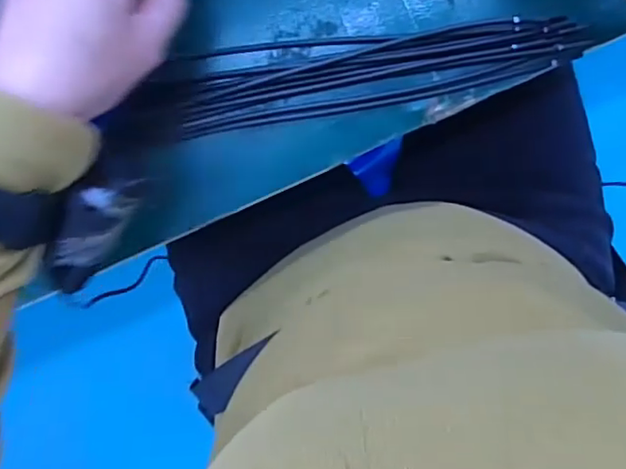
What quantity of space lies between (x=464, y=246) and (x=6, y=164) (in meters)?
0.254

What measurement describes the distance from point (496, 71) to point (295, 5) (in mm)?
138

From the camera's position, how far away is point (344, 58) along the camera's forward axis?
1.117ft

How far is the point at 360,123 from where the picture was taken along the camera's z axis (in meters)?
0.355

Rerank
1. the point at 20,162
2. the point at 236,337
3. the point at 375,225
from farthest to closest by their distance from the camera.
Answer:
the point at 236,337
the point at 375,225
the point at 20,162

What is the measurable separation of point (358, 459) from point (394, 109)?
8.68 inches

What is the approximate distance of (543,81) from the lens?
49.7 cm

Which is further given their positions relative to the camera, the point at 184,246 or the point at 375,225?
the point at 184,246

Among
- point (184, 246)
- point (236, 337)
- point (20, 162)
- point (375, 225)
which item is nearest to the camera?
point (20, 162)

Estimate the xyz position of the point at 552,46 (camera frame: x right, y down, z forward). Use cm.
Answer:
(14.3, -11.2, 32.8)

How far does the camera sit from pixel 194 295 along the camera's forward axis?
532 millimetres

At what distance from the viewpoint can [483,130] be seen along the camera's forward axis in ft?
1.651

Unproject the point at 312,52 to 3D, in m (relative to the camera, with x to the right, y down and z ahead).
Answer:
(-0.001, -0.112, 0.342)

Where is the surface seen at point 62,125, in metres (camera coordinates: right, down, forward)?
(-0.112, -0.050, 0.262)

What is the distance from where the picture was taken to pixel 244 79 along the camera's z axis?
0.347 meters

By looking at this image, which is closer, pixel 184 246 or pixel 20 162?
pixel 20 162

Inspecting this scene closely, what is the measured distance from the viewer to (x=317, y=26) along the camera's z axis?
1.108 ft

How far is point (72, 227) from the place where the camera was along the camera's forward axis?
0.953 feet

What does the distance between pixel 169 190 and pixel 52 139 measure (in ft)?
0.423

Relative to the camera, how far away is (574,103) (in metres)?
0.505

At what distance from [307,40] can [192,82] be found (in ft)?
0.242

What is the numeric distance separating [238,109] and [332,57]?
2.61 inches

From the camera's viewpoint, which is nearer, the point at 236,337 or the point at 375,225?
the point at 375,225
